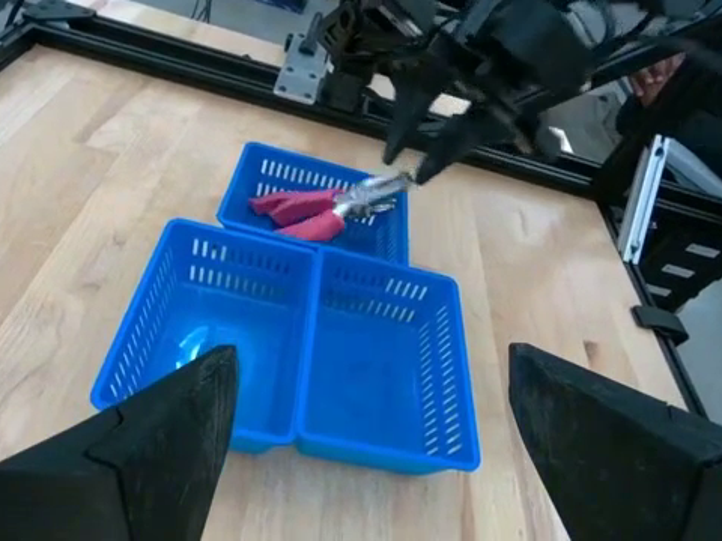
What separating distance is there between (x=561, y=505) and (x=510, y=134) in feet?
1.057

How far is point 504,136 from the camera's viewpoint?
368mm

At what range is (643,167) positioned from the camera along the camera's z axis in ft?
1.968

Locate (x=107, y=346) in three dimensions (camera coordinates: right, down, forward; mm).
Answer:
(-175, 52, 322)

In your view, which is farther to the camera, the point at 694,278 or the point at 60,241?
the point at 694,278

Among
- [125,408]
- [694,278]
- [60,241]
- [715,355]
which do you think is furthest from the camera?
[715,355]

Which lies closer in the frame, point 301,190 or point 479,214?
point 301,190

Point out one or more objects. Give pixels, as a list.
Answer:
- larger tray [291,353]

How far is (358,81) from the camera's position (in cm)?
57.2

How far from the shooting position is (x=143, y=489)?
0.062 meters

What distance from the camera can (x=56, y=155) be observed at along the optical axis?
0.425m

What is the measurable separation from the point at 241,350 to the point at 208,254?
0.249 ft

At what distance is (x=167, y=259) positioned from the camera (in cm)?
33.6

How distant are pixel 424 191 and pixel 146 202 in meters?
0.298

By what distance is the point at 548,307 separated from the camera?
0.489 m

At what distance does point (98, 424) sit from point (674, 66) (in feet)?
2.136

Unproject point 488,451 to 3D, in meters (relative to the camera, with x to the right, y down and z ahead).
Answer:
(0.092, 0.132, 0.361)

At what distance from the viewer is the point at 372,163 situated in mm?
570
